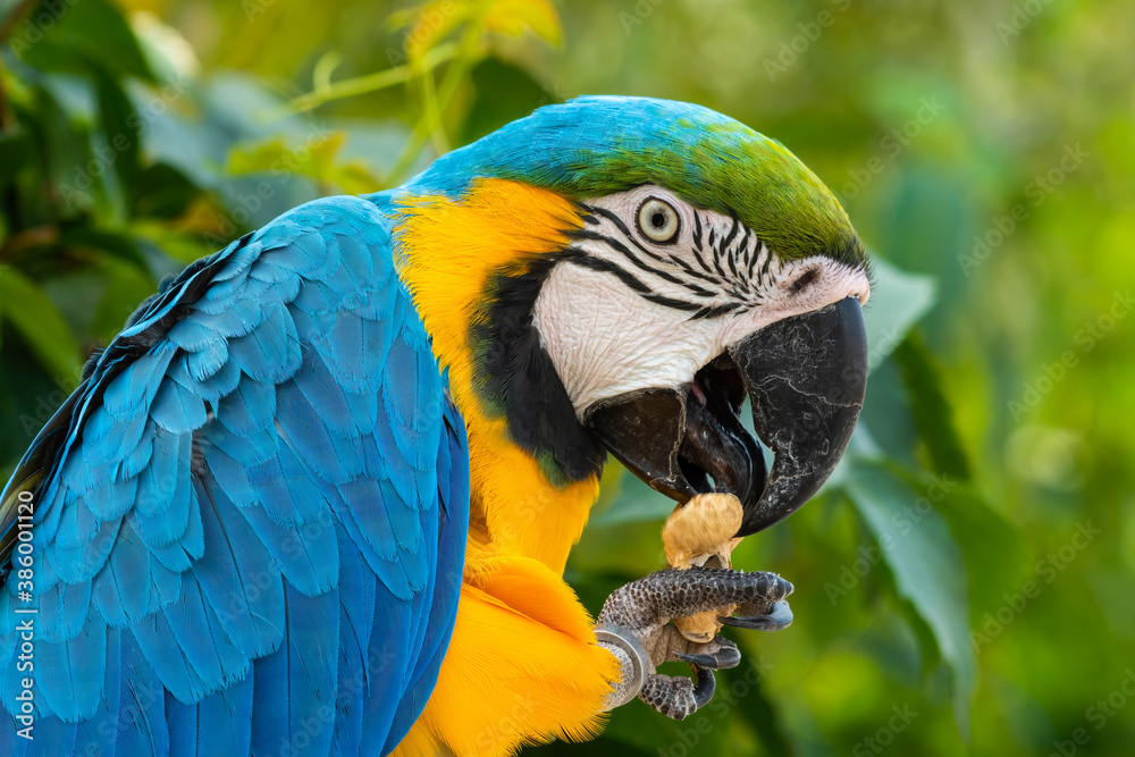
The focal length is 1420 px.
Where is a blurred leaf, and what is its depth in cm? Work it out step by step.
Position in the image: (921, 563)
Edge pixels: (873, 461), (968, 729)
Size in the image = sqrt((968 - 873)^2 + (729 - 461)^2) = 284 px
Physical size: about 8.9 cm
Depth = focal length * physical size / size in the image = 1420 * 8.9 / 284 = 44.5 cm
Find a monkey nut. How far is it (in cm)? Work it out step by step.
Position in the image: (703, 549)
Edge pixels: (697, 641), (706, 494)
Size in the image = sqrt((706 - 697)^2 + (641 - 494)^2) = 147 px
Physical size: about 4.0 cm
Depth = focal length * physical size / size in the image = 1420 * 4.0 / 147 = 38.6 cm
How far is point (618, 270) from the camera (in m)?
0.392
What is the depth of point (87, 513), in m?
0.356
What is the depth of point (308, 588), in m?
0.359
